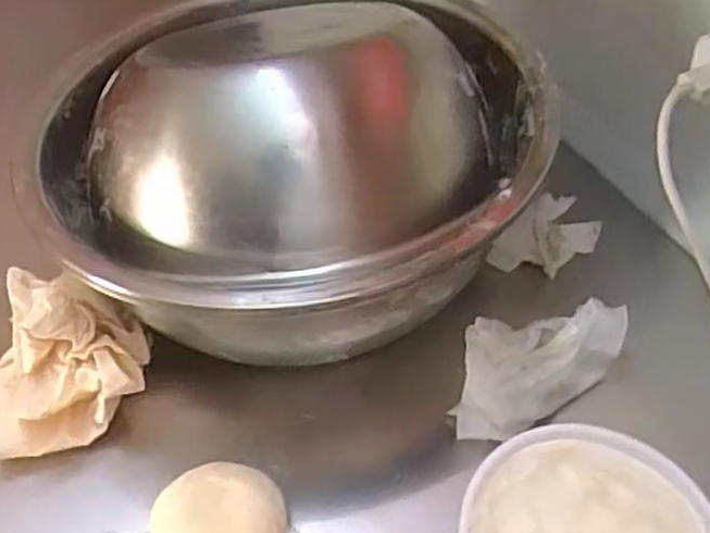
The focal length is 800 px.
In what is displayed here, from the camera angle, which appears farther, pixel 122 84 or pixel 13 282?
pixel 13 282

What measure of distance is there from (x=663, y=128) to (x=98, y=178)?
0.300 m

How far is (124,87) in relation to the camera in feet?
1.490

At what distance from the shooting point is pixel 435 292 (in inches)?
18.83

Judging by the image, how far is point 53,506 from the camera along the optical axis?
45.1 centimetres

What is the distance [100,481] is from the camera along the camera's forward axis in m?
0.457

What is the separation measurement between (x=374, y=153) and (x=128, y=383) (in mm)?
197

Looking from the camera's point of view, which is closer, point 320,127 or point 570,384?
point 320,127

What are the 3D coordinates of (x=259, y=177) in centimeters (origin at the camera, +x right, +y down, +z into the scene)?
(-5.0, -4.6, 41.8)

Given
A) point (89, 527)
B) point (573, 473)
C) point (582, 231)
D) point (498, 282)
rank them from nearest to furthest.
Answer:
point (573, 473), point (89, 527), point (582, 231), point (498, 282)

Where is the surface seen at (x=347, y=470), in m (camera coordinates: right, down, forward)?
(-0.005, 0.139, 0.544)

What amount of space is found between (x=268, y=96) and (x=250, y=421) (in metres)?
0.230

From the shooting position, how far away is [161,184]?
1.369 ft

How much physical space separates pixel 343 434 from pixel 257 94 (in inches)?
9.67

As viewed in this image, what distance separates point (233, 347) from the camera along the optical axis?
46.7 cm

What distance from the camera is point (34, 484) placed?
1.509ft

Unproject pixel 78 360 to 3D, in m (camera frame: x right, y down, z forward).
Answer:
(-0.167, 0.057, 0.480)

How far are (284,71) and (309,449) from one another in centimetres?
25.8

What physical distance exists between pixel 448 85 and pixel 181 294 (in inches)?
7.96

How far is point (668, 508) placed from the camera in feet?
1.224

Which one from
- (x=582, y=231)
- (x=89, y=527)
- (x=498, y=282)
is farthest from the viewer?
(x=498, y=282)

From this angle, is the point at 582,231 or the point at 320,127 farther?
the point at 582,231

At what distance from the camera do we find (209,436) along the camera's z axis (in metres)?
0.532
